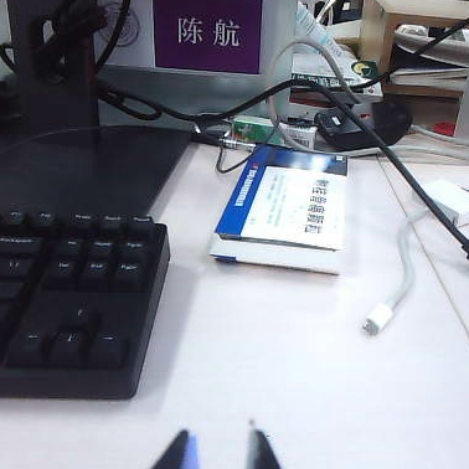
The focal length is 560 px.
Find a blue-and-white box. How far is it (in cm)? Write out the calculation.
Position in the image: (285, 209)
Edges: (228, 201), (345, 215)
Apparent size = sqrt((345 - 228)^2 + (215 - 201)^2) = 118 px
Actual size: about 9.7 cm
Depth = focal length * actual size / apparent size = 560 * 9.7 / 118 = 46.0 cm
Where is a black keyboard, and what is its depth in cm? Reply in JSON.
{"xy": [8, 298], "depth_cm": 29.9}
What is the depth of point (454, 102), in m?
0.651
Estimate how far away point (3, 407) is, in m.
0.289
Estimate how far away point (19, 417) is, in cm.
28.4
